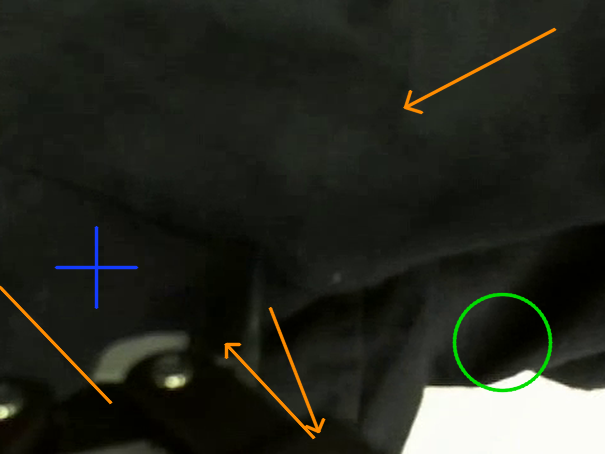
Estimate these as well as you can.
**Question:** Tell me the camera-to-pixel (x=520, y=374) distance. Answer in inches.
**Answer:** 8.8 in.

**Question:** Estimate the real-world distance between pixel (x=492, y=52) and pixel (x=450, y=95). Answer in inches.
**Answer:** 0.4 in.

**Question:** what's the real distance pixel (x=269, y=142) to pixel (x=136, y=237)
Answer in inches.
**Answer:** 1.1 in.

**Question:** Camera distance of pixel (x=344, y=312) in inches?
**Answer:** 7.1 in.

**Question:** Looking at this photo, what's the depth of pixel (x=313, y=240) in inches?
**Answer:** 6.4 in.

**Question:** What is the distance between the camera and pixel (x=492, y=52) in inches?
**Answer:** 6.5 in.

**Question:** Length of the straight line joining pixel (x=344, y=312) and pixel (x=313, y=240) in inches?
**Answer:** 1.0 in.

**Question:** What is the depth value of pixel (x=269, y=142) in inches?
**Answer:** 6.4 in.

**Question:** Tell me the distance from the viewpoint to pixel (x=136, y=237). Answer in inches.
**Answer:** 6.5 in.

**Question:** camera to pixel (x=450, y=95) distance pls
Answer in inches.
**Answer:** 6.4 in.

